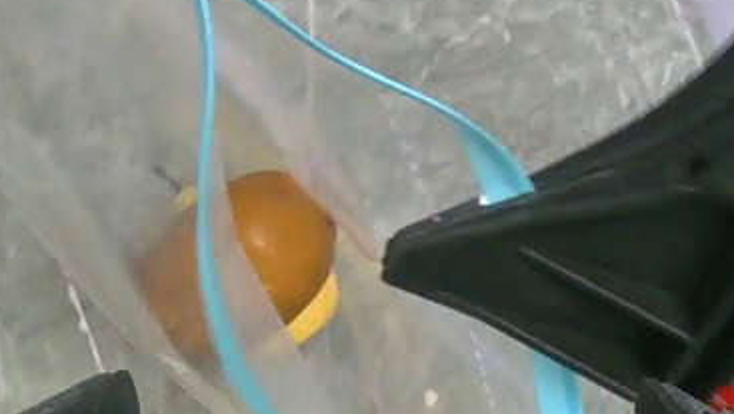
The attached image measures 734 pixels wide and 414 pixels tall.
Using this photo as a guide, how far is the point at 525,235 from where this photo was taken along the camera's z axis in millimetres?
210

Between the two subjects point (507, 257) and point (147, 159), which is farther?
point (147, 159)

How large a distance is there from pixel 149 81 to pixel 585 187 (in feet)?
0.968

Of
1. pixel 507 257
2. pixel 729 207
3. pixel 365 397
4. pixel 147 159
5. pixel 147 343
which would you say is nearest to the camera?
pixel 729 207

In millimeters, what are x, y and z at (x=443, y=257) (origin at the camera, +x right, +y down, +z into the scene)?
(20, 13, 218)

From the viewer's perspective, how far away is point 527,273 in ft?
0.707

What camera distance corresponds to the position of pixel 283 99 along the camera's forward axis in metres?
0.490

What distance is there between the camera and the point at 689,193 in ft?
0.627

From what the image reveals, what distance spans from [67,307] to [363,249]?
166mm

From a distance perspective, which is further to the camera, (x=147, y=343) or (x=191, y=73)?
(x=191, y=73)

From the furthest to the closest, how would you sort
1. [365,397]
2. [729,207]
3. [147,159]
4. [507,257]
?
[365,397]
[147,159]
[507,257]
[729,207]

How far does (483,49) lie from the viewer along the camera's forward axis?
0.592 metres

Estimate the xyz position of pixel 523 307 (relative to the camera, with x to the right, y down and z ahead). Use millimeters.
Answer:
(41, 26, 221)

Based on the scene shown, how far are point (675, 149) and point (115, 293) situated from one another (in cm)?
27.6

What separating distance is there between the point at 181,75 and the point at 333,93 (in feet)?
0.300

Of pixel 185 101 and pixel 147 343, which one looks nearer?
pixel 147 343

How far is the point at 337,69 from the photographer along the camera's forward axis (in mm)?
517

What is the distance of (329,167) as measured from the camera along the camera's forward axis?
1.620 ft

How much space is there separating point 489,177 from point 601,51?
1.599ft

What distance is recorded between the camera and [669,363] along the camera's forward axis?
21.4 centimetres

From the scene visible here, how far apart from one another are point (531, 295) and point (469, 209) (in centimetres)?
2.7

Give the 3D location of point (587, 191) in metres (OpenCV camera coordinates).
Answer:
(0.053, -0.004, 0.205)

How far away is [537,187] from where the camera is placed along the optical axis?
0.215 meters
